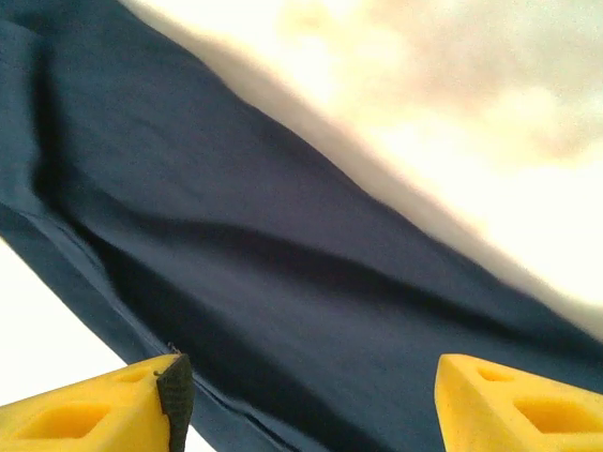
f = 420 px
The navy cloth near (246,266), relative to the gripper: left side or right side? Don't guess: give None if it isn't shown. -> left
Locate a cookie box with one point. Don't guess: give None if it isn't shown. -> None
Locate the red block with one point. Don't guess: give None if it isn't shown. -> None
